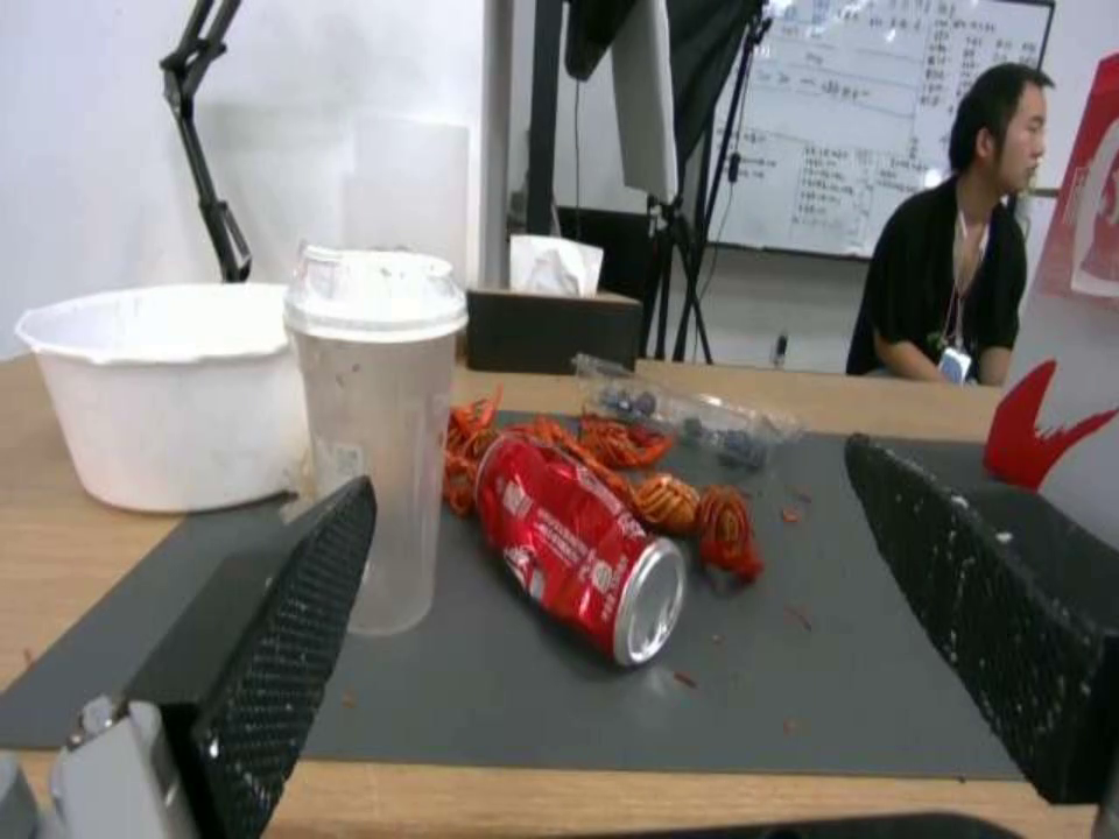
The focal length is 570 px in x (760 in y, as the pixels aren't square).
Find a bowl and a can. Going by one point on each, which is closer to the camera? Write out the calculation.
Bowl: at (164, 390), depth ≈ 35.2 cm
Can: at (576, 549), depth ≈ 30.3 cm
Depths: 30.3 < 35.2
Closer: can
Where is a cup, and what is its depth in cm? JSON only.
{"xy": [377, 431], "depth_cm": 26.2}
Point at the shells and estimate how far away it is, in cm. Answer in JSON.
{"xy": [654, 488], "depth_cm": 41.4}
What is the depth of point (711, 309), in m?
2.927
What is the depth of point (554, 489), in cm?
33.0
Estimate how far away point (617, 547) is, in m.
0.288
